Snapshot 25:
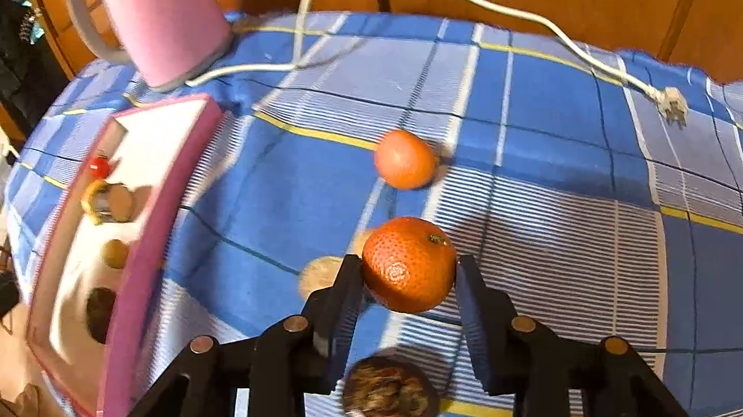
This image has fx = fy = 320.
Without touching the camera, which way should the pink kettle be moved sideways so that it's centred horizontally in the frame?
Right
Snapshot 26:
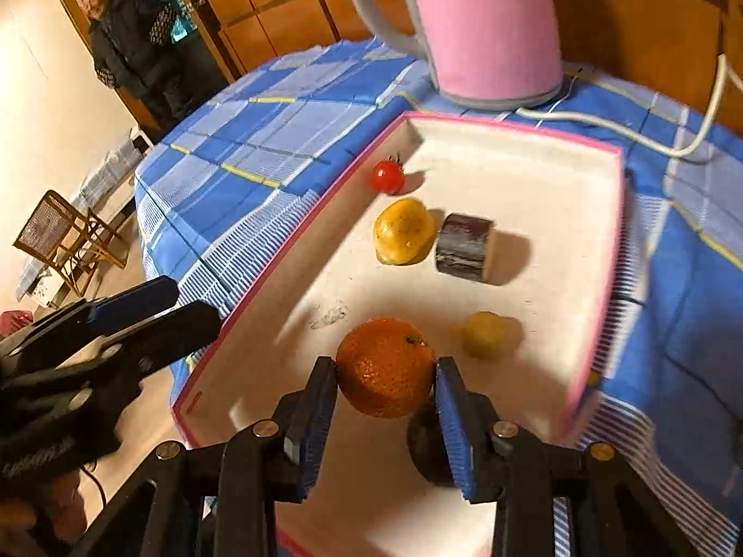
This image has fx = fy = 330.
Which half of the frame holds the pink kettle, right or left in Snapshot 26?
Right
